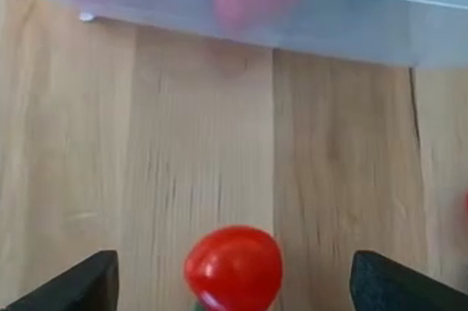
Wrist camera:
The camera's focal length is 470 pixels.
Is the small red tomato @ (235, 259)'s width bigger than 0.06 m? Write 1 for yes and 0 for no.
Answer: 0
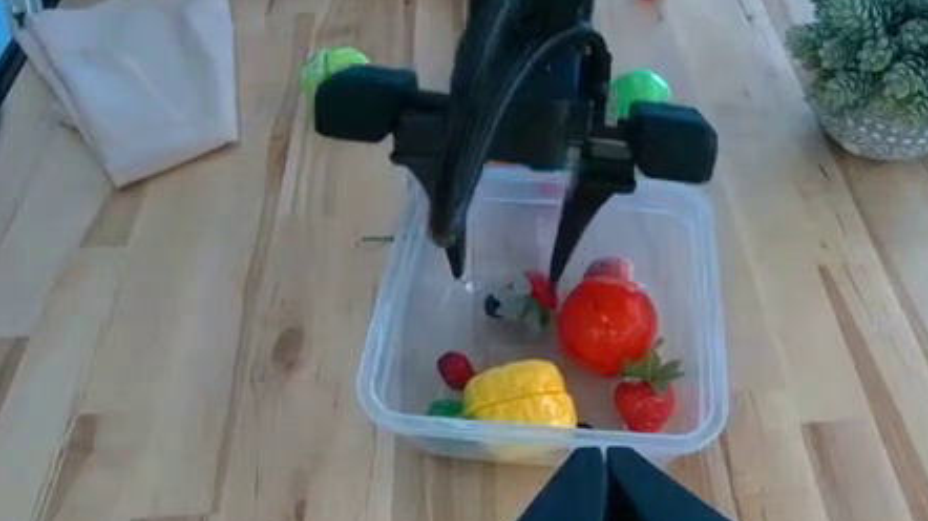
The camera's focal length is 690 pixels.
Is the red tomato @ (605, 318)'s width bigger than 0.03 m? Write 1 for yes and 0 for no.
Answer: 1
